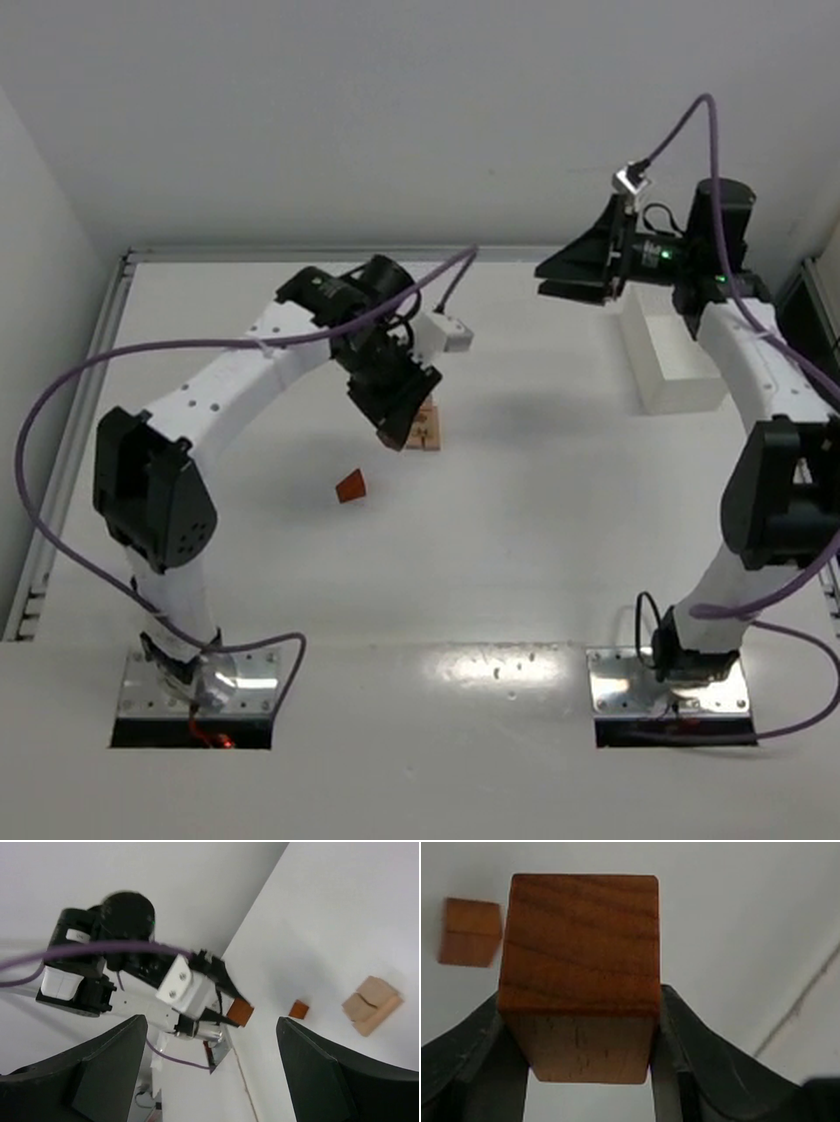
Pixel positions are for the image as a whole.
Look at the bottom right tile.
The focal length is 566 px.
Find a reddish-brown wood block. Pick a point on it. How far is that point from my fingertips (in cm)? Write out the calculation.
Where the fingertips would meet: at (588, 992), depth ≈ 14.9 cm
Reddish-brown wood block: at (581, 943), depth ≈ 10.7 cm
Ahead = object depth - fingertip depth = 10.7 - 14.9 = -4.2 cm
Right of the fingertips ≈ 0.1 cm
Down from the fingertips ≈ -1.4 cm
Straight-line distance = √(ahead² + right² + down²) = √((-4.2)² + 0.1² + (-1.4)²) = 4.4 cm
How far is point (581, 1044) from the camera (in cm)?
11.9
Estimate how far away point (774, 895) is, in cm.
35.5
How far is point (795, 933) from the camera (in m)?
0.373
